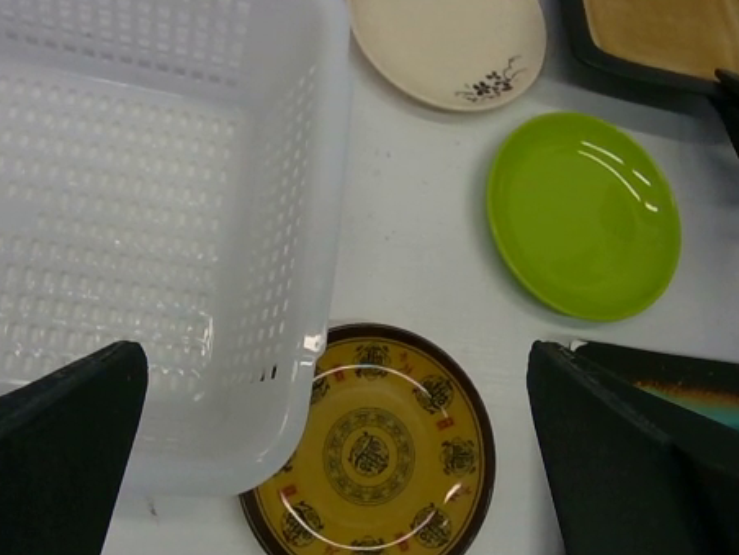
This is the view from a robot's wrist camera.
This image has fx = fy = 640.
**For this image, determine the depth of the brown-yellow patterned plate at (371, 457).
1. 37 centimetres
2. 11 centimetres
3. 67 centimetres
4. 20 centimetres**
1

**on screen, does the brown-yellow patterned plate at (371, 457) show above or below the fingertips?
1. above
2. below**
2

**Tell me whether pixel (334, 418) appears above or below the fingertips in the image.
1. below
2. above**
1

